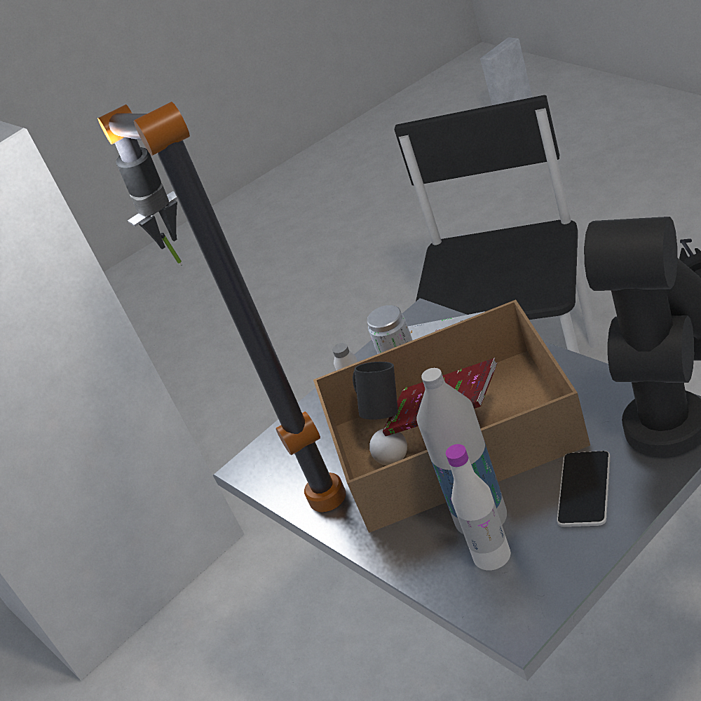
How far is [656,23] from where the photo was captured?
435.8 centimetres

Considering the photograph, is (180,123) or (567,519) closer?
(180,123)

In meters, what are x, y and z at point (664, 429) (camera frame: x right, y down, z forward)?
(0.505, 0.127, 1.787)

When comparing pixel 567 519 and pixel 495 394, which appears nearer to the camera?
pixel 567 519

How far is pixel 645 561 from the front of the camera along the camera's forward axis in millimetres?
2724

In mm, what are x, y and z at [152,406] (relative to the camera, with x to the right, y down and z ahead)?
(-515, 145, 2888)

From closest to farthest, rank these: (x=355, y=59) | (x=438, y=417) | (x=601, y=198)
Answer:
(x=438, y=417), (x=601, y=198), (x=355, y=59)

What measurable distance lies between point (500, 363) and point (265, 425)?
1.622 meters

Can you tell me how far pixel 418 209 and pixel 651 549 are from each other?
78.14 inches

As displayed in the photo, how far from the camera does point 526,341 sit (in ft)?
6.796

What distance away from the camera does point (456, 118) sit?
2999mm

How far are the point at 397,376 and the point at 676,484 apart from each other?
0.560 m

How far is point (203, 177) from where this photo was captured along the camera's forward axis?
15.975ft

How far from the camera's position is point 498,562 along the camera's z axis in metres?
1.713

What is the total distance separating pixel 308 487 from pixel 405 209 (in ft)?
8.510

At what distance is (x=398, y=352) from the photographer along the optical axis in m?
2.040

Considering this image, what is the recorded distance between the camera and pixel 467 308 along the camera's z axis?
296.7 centimetres
